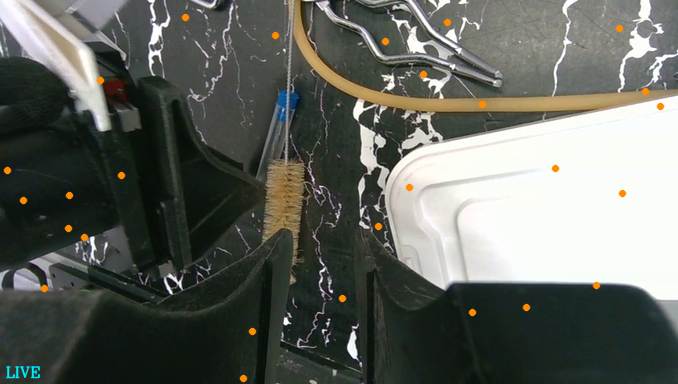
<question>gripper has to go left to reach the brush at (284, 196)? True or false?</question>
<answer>true</answer>
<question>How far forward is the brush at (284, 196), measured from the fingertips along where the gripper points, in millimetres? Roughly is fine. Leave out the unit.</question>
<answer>72</answer>
